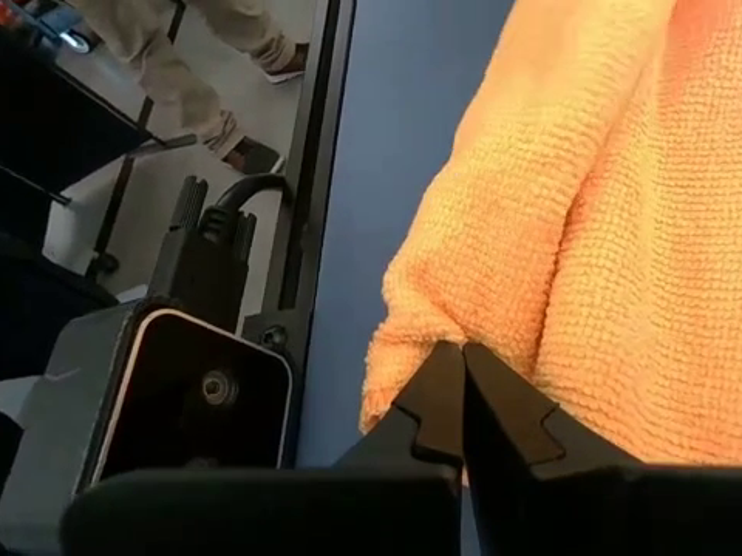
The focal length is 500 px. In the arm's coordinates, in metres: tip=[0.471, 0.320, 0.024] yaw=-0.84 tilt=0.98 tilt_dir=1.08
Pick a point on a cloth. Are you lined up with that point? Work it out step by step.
Cloth: pixel (479, 294)
Going straight down, the gripper lands at: (479, 385)
Gap right in the image ≈ 0.009 m
Gap up in the image ≈ 0.012 m
Image right, in the arm's axes = (cos(yaw), sin(yaw)) = (cos(-0.84), sin(-0.84)) = (0.667, -0.745)
Image up, in the arm's axes = (-sin(yaw), cos(yaw)) = (0.745, 0.667)
Move = gap right × image right + gap up × image up = 0.009 × (0.667, -0.745) + 0.012 × (0.745, 0.667) = (0.015, 0.001) m
Goal = tip + move = (0.471, 0.320) + (0.015, 0.001) = (0.486, 0.321) m
Distance to move = √(0.015² + 0.001²) = 0.015 m
Lined up (within 0.02 m)? 0.015 < 0.02, so yes
